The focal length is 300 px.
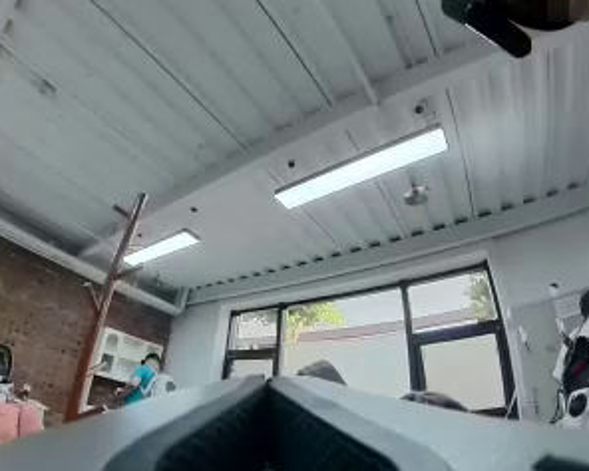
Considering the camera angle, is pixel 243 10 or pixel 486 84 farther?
pixel 486 84

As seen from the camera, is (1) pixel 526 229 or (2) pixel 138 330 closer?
(1) pixel 526 229

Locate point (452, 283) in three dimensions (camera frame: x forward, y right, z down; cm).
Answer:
(320.3, 179.1, 53.6)

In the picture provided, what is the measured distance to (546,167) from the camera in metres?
2.38

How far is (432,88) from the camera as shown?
1.66 m

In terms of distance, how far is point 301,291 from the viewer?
3.92 m

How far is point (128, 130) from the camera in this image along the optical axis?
2.12 m

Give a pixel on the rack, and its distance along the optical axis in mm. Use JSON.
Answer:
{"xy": [100, 307], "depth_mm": 718}

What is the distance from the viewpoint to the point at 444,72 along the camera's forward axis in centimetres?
158.2

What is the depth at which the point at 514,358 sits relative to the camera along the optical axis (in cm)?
241.9

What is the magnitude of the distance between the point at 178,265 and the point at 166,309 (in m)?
1.04

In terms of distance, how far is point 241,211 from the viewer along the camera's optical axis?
2986mm

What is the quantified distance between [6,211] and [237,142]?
331.9 cm

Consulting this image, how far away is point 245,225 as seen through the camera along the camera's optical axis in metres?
3.19

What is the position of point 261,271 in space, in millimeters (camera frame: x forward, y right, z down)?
(4107, -451, 498)

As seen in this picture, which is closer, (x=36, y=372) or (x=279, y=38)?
(x=279, y=38)

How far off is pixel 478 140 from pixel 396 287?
192.8 cm

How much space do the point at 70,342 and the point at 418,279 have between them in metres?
4.59
